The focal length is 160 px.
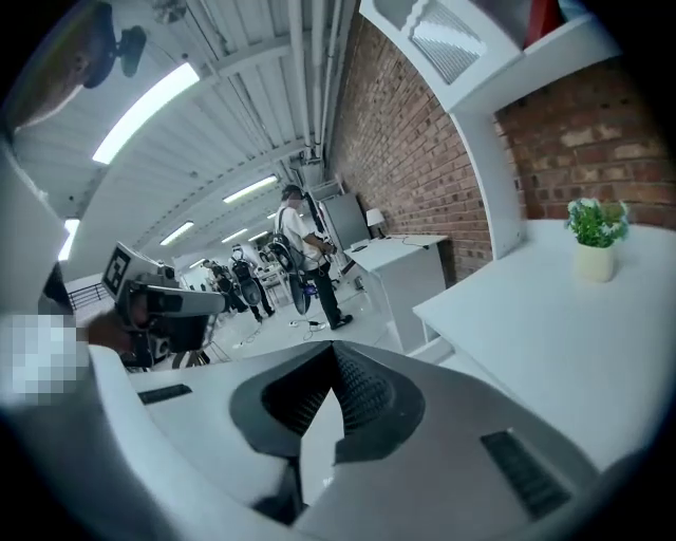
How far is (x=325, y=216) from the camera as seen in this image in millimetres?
2423

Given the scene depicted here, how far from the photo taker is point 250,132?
1788 millimetres

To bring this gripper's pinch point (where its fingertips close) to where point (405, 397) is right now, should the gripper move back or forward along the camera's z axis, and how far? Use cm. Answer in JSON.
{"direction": "back", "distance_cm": 6.1}

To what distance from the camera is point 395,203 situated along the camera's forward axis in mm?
1476

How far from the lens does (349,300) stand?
7.791ft

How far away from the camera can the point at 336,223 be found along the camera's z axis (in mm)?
2375

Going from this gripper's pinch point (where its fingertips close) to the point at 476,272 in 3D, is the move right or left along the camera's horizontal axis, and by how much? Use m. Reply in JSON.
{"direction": "right", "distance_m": 0.467}

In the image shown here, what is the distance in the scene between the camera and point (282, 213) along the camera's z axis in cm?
142.5

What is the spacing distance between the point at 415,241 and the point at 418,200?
0.334 metres

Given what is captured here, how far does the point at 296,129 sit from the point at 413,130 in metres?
2.251

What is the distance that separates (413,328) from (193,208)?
415.8 cm

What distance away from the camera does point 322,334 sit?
179.0 cm

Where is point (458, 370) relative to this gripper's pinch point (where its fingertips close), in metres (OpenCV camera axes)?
(0.367, 0.250, 0.234)

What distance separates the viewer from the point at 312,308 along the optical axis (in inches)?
102.48

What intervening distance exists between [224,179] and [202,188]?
0.530 m

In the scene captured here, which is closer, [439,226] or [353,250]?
[439,226]

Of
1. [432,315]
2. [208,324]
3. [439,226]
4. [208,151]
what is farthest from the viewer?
[208,151]

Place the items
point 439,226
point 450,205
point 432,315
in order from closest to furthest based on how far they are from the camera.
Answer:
point 432,315 → point 450,205 → point 439,226

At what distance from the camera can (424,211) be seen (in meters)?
1.114

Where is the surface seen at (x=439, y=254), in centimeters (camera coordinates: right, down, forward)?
(84.0, -8.9, 112.7)

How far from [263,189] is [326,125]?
2.227 metres

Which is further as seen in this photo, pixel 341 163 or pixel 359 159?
pixel 341 163

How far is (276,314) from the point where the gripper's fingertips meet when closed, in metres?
3.198

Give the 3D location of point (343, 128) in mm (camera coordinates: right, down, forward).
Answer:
(128, -1768, 1683)

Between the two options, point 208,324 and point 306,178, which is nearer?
point 208,324

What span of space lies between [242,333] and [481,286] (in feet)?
10.926

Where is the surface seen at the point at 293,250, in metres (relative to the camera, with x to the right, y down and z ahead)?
(-0.389, -0.138, 1.488)
